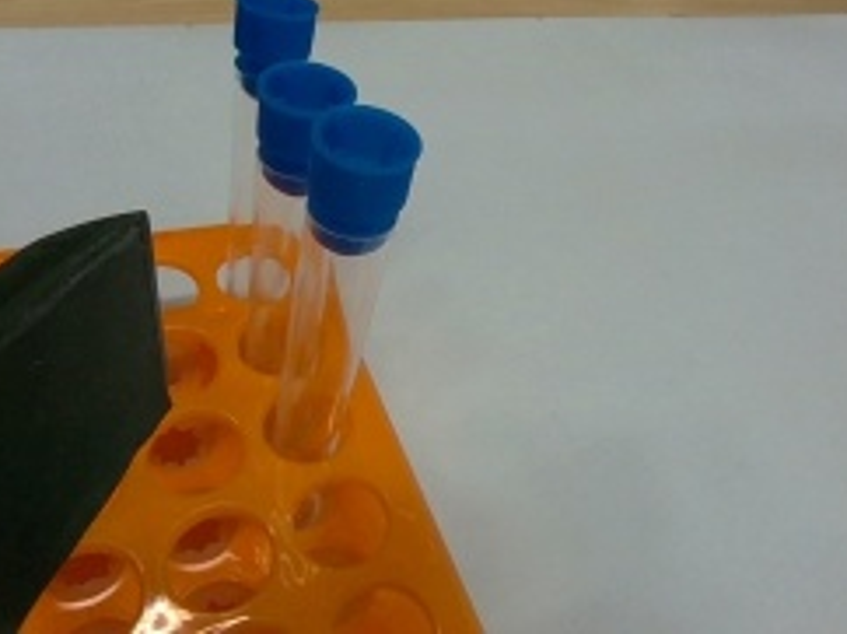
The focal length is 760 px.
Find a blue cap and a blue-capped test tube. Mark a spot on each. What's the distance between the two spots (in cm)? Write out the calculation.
Blue cap: at (306, 89), depth ≈ 13.1 cm
Blue-capped test tube: at (274, 8), depth ≈ 14.7 cm
Offset across the image ≈ 2.1 cm
Depth offset = 14.7 - 13.1 = 1.6 cm
Distance = sqrt(offset across the image^2 + depth offset^2) = sqrt(2.1^2 + 1.6^2) = 2.6 cm
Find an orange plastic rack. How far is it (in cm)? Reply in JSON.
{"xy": [246, 541], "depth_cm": 14.1}
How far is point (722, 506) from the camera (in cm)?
22.3
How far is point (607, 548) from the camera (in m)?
0.205
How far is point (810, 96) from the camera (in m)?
0.453
